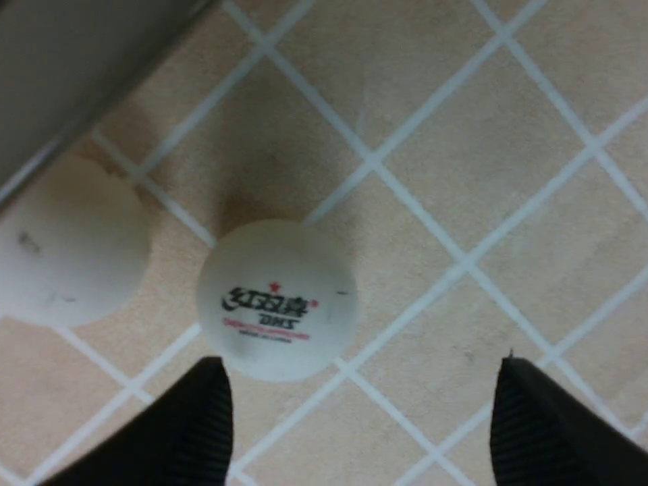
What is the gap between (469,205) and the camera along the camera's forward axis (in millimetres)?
165

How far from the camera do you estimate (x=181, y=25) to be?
68 mm

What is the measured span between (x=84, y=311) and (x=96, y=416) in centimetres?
5.4

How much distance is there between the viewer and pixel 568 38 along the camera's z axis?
0.156 m

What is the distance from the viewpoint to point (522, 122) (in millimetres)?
160

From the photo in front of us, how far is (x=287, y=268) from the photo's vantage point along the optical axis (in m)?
0.131

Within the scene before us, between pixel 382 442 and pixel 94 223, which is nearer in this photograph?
pixel 94 223

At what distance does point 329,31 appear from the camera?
15.3cm

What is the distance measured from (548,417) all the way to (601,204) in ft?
0.304

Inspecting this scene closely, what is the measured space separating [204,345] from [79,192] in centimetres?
5.9

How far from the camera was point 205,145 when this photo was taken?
0.518 ft

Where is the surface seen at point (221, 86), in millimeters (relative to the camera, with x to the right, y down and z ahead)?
(-25, -39, 155)

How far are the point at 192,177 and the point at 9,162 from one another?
92mm

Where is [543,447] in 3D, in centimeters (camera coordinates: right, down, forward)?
(3.4, 3.2, 9.4)

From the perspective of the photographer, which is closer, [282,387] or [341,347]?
[341,347]

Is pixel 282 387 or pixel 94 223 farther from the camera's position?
pixel 282 387

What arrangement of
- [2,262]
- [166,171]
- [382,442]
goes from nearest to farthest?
[2,262] < [166,171] < [382,442]

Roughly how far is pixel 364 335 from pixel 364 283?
15 mm

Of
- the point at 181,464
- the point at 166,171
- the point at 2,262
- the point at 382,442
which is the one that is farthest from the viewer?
the point at 382,442

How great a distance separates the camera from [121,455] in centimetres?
8.1

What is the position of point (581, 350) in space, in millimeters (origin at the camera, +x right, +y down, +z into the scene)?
(76, 32, 176)

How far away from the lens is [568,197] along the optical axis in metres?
0.165

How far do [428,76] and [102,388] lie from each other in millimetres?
123
